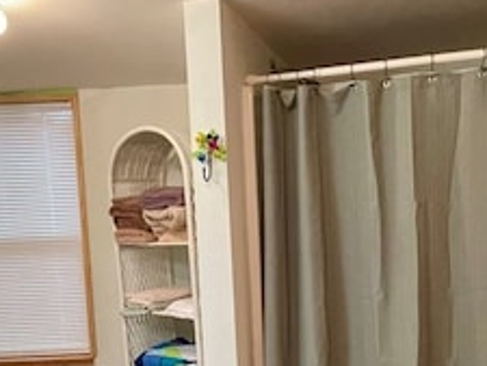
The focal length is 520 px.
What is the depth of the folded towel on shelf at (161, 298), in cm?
244.7
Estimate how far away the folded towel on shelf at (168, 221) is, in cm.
229.7
